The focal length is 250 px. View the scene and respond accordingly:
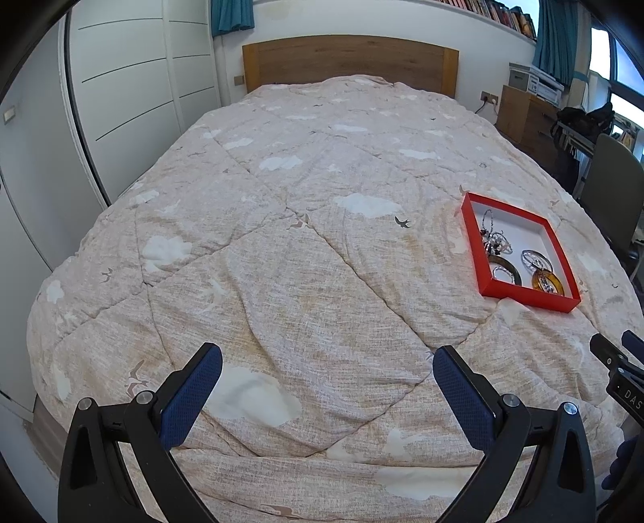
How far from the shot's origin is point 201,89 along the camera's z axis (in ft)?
3.98

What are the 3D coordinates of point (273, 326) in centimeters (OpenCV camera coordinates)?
(-6.2, 6.0, 27.5)

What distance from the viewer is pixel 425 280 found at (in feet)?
0.99

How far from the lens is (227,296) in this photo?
298mm

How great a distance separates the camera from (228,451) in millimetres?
181

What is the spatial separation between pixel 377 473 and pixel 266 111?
1.24m

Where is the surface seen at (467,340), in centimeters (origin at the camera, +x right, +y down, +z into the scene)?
(16.1, 7.6, 24.7)

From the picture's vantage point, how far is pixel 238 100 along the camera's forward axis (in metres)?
1.55

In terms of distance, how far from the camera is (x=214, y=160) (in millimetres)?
590

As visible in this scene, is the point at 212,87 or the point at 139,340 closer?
the point at 139,340

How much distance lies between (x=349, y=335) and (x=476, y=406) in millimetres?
208

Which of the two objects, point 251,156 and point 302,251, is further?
point 251,156

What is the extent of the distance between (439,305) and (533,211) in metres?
0.42

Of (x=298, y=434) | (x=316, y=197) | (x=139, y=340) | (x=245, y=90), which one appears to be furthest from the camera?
(x=245, y=90)

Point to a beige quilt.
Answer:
(281, 241)

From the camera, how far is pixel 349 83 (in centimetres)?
112.3

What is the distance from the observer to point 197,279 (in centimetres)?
31.2

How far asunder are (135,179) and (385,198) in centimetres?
117.2
